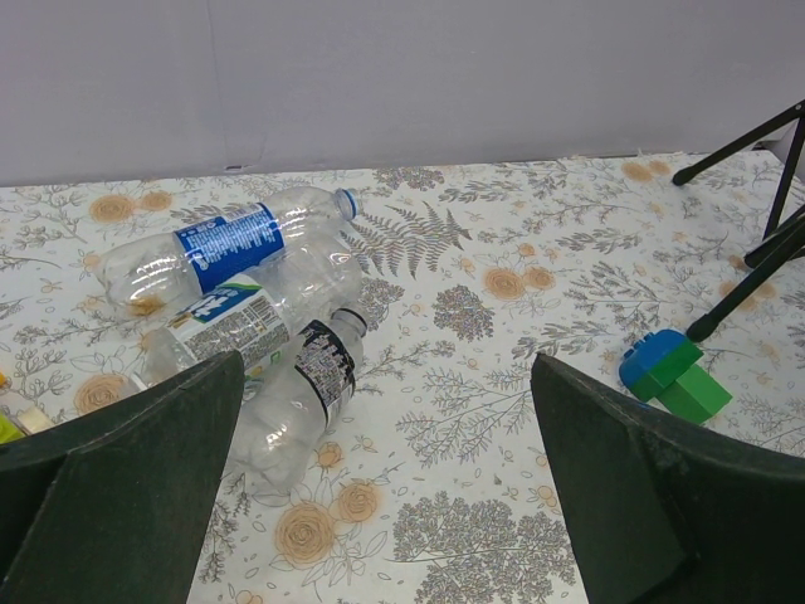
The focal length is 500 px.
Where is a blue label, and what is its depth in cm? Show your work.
Location: (233, 242)
Edge pixels: (191, 262), (275, 222)
Size in pixels = √((275 - 191)² + (262 - 222)²) = 93 px
Actual size ≈ 7.5 cm
Distance = focal length × actual size / size in pixels = 500 × 7.5 / 93 = 40.3 cm
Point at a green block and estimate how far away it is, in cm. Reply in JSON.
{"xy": [694, 397], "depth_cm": 40.1}
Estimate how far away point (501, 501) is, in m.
0.36
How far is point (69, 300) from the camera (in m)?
0.41
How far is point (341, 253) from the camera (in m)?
0.43
